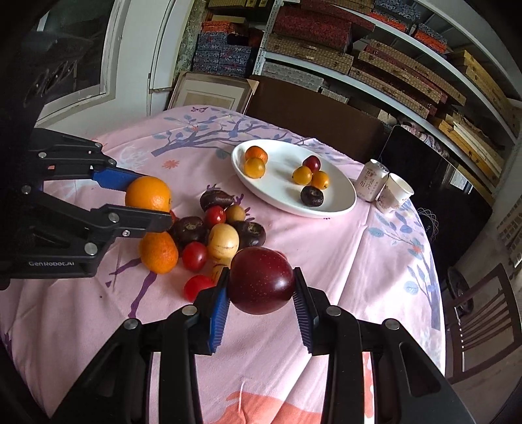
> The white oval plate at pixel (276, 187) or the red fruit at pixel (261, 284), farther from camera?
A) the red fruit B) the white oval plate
B) the white oval plate
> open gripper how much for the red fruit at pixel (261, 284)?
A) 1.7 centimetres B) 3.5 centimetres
B) 3.5 centimetres
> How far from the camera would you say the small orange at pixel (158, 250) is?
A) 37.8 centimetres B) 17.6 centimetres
B) 17.6 centimetres
